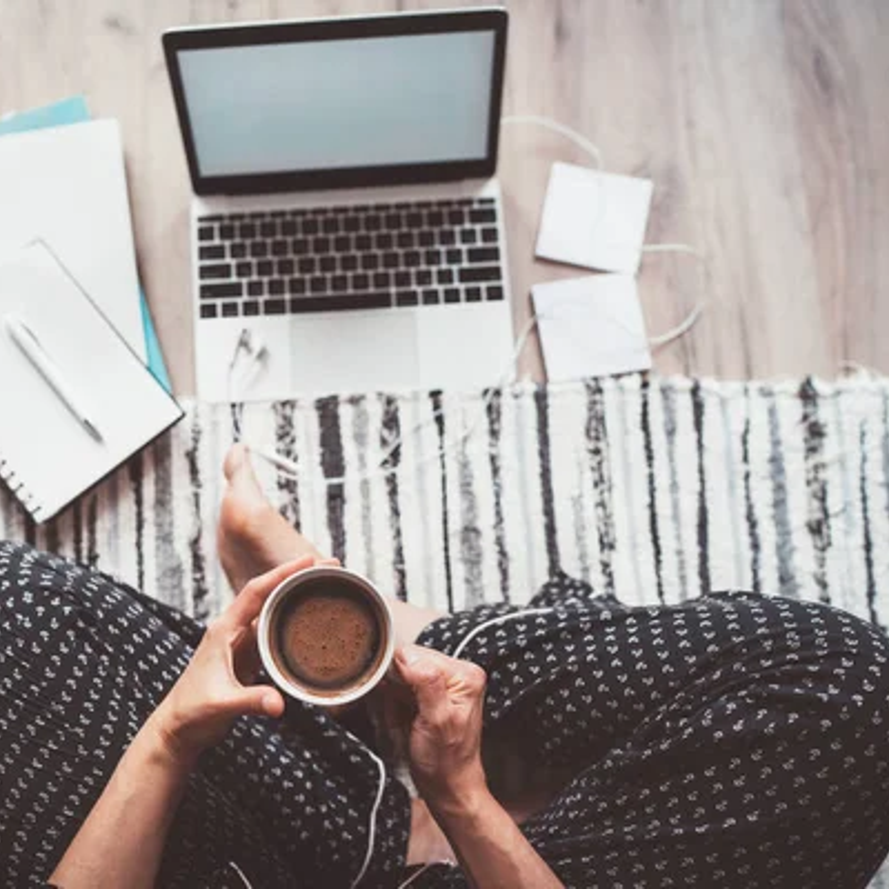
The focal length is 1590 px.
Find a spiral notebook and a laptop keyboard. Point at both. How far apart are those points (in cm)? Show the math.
Spiral notebook: at (27, 394), depth ≈ 135.1 cm
Laptop keyboard: at (350, 258), depth ≈ 138.7 cm
Offset across the image ≈ 29.9 cm
Depth offset = 138.7 − 135.1 = 3.6 cm
Straight-line distance = √(offset across the image² + depth offset²) = √(29.9² + 3.6²) = 30.1 cm
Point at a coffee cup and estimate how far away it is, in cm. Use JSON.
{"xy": [325, 636], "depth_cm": 104.8}
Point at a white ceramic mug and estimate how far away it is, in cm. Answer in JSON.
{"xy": [296, 685], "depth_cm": 103.3}
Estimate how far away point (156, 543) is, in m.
1.384
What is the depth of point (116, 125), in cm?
142.0
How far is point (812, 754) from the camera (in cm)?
108.1
